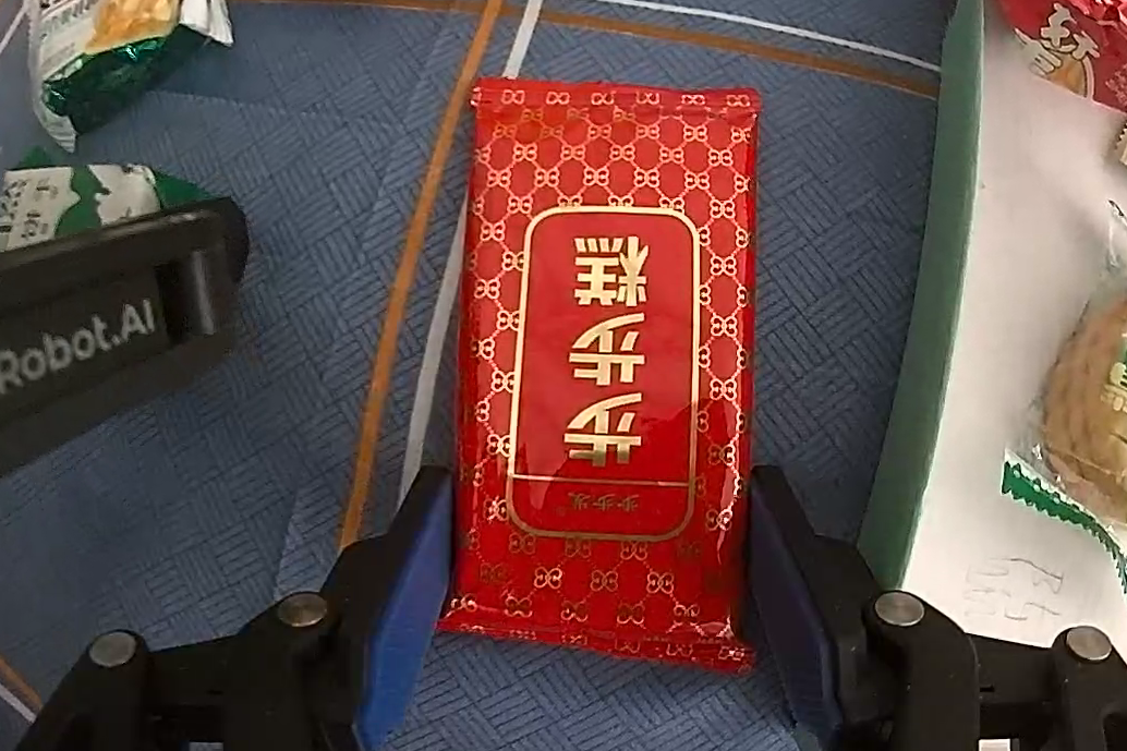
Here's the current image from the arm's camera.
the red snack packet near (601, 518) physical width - 2.0 inches
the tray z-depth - 5.1 inches
